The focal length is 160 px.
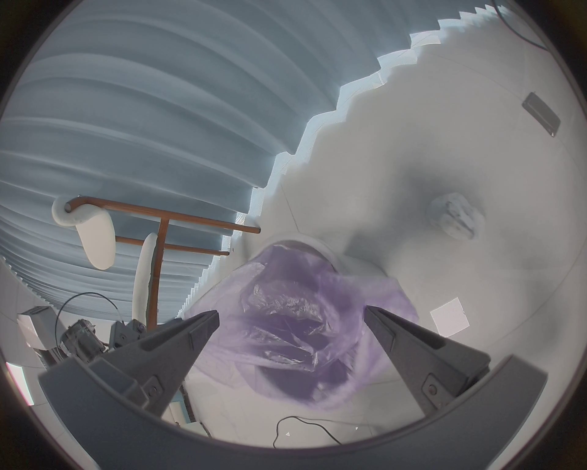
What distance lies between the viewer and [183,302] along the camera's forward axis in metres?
1.58

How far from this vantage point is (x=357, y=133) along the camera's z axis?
41.4 centimetres

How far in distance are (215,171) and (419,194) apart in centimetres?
71.3

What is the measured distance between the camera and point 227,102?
337 mm

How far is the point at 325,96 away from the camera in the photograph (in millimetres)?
400

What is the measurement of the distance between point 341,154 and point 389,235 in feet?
0.95

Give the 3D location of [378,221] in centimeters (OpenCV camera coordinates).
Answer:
(19.6, -3.5, 34.1)

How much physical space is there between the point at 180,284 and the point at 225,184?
113.8cm

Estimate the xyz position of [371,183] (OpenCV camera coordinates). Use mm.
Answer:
(196, -131, 365)

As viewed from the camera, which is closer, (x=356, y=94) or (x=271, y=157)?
(x=356, y=94)

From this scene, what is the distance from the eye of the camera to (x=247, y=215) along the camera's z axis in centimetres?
80.7

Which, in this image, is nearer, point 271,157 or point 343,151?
point 343,151

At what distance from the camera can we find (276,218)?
627 millimetres

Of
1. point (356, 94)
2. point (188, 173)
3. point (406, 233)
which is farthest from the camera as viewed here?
point (188, 173)

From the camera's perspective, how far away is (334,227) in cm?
42.8

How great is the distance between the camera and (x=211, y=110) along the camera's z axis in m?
0.38

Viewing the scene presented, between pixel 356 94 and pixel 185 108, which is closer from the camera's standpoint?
pixel 185 108

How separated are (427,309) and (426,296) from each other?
0.086 ft

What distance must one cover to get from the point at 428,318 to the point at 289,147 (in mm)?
627

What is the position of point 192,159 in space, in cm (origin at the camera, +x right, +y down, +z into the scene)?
(-34.1, -25.6, 44.8)

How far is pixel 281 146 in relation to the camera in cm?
52.1

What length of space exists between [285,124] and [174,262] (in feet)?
3.45

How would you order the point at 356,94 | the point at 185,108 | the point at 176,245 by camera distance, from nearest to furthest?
the point at 185,108
the point at 356,94
the point at 176,245
